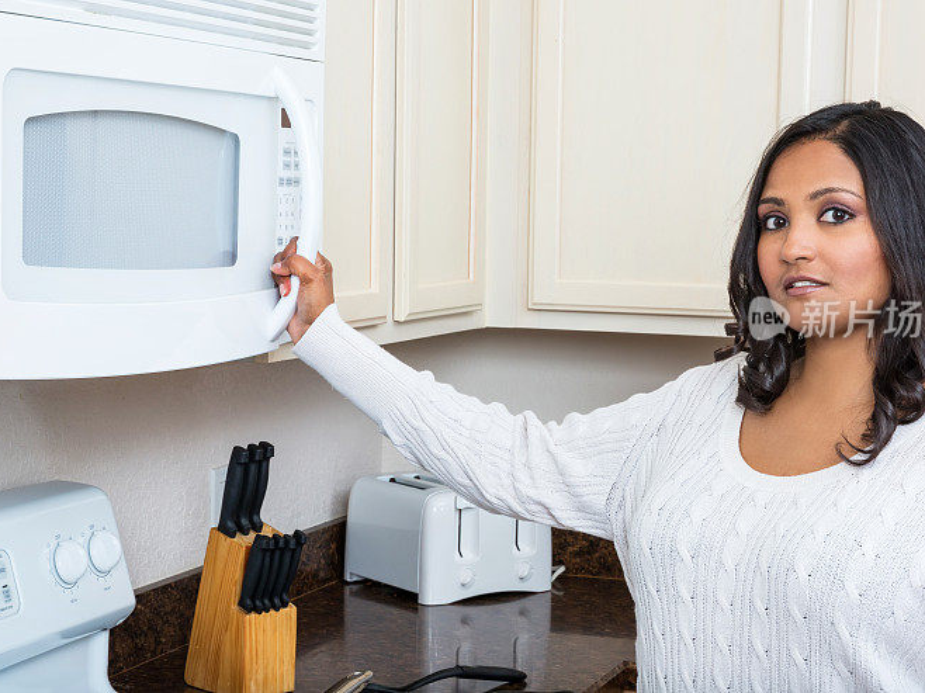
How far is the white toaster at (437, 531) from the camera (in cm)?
208.2
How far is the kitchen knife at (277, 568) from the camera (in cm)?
160.0
